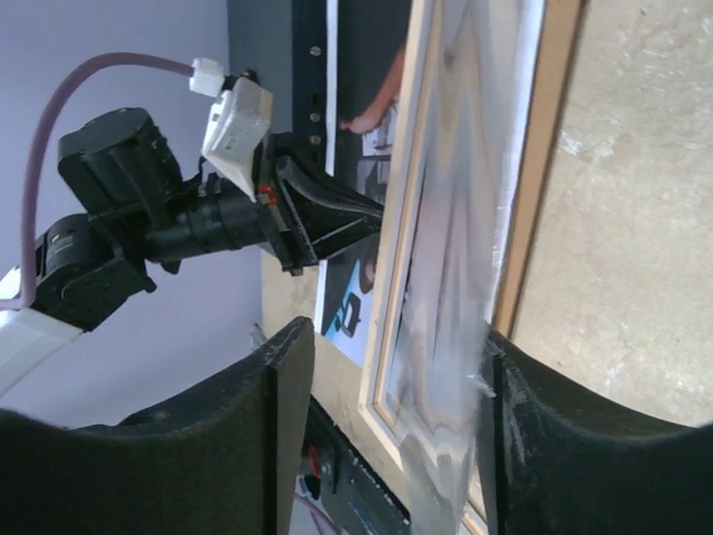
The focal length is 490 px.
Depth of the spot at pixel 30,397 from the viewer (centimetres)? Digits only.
78.7

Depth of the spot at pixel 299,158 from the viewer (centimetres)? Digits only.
38.3

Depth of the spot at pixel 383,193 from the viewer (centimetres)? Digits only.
45.1

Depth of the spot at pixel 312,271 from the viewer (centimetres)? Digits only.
64.2

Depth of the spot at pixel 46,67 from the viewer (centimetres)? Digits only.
69.7

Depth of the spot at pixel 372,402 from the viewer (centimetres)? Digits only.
47.7

